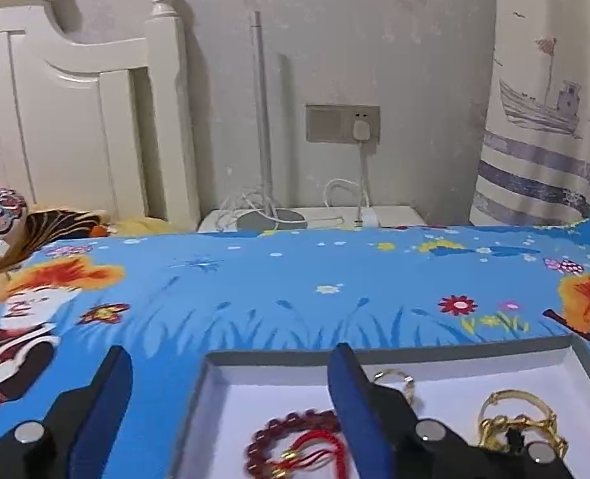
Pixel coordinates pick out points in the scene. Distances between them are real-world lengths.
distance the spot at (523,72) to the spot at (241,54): 59.4 cm.
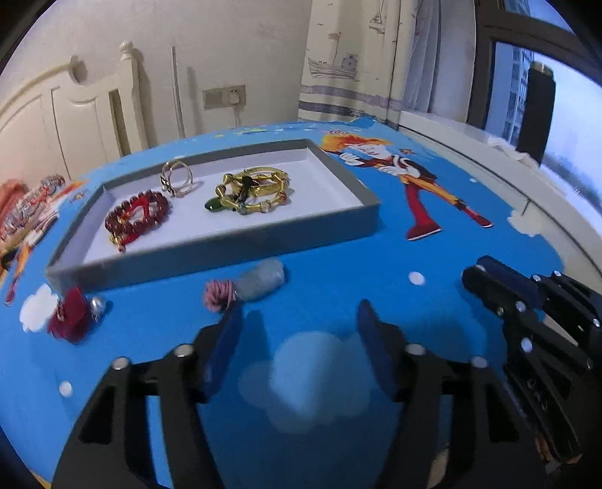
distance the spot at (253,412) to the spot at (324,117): 74.8 cm.
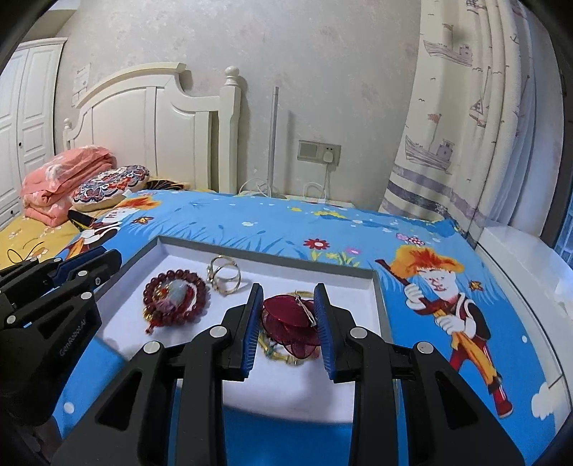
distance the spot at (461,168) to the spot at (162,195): 77.2 cm.
